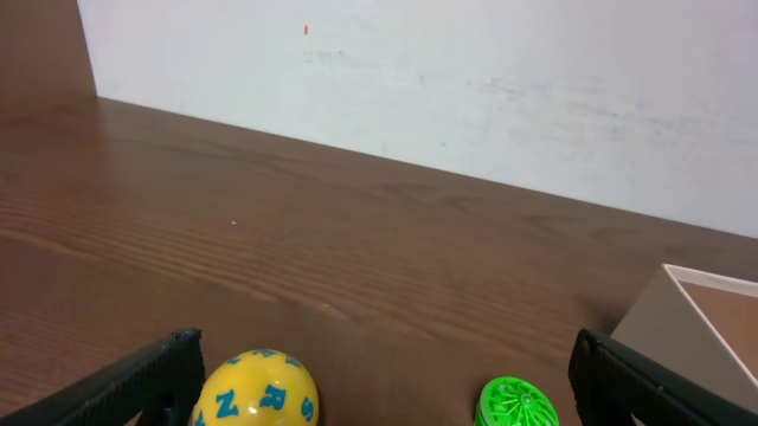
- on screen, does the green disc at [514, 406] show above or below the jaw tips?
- Below.
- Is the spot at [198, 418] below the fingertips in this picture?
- Yes.
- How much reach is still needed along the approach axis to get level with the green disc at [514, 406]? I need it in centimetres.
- 9.5 centimetres.
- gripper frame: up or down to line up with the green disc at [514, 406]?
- Down.
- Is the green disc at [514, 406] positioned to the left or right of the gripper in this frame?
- Right.
